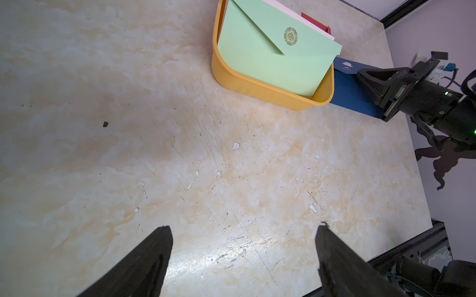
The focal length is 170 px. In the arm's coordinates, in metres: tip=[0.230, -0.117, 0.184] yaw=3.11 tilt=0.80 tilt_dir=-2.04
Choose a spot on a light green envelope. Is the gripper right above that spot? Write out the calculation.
Light green envelope: pixel (258, 48)
Where the gripper would land: (192, 204)
Error right in the picture ≈ 0.084 m
Error up in the picture ≈ 0.238 m
Picture right, in the arm's axes = (cos(yaw), sin(yaw)) = (cos(3.11), sin(3.11)) = (-1.000, 0.032)
Picture up, in the arm's axes = (-sin(yaw), cos(yaw)) = (-0.032, -1.000)
Move = error right × picture right + error up × picture up = 0.084 × (-1.000, 0.032) + 0.238 × (-0.032, -1.000) = (-0.092, -0.235) m
New position = tip + move = (0.230, -0.117) + (-0.092, -0.235) = (0.138, -0.352) m
Length of the move = √((-0.092)² + (-0.235)²) = 0.252 m
Lined up (within 0.02 m)? 0.252 ≥ 0.02, so no
